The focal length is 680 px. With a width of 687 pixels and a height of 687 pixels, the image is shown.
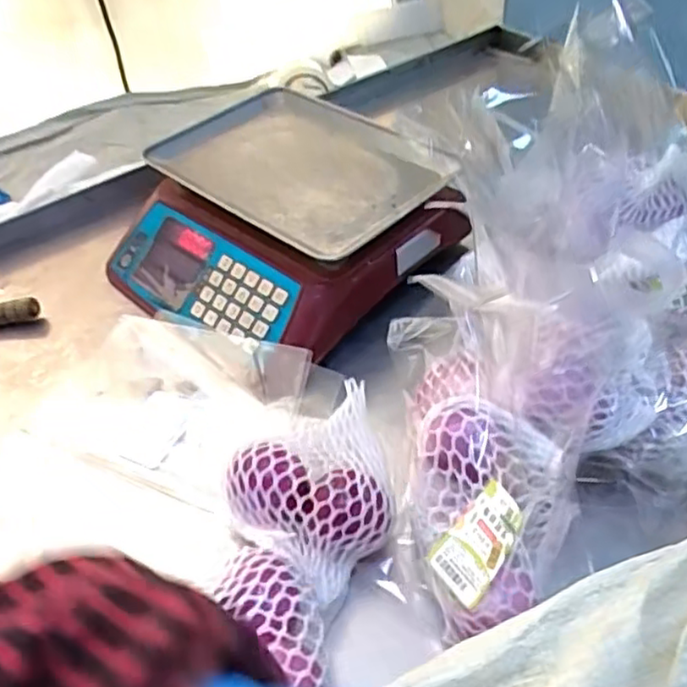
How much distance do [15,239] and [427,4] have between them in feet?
2.947

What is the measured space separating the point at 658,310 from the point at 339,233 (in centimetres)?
30.9

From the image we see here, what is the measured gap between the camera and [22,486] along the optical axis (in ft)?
2.128

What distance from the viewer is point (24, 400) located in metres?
0.712

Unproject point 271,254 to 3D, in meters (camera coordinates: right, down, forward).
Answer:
(-0.077, -0.095, 0.719)

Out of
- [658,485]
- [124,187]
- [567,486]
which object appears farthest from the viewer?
[124,187]

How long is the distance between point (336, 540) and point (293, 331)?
241 millimetres

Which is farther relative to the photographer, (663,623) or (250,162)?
(250,162)

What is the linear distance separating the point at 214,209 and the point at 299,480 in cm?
35.9

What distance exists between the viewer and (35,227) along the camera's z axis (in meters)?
0.902

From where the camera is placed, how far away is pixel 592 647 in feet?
1.165

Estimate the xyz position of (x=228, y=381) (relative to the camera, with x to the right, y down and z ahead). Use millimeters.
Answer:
(-122, 40, 713)

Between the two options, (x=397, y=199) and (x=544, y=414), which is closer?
(x=544, y=414)

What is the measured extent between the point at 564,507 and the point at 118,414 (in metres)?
0.437

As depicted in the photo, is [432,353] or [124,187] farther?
[124,187]

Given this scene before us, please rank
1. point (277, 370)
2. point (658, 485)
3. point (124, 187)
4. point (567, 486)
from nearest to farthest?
point (567, 486), point (658, 485), point (277, 370), point (124, 187)

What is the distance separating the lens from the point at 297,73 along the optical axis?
3.452 feet

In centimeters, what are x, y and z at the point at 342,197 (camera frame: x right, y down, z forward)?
(-0.1, -15.9, 73.9)

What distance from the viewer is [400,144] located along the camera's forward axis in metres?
0.802

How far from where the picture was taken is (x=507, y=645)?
0.392m

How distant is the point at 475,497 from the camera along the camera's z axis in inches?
19.72

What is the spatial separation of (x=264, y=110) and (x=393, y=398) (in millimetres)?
421

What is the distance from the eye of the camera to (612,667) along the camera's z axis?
34.9 centimetres
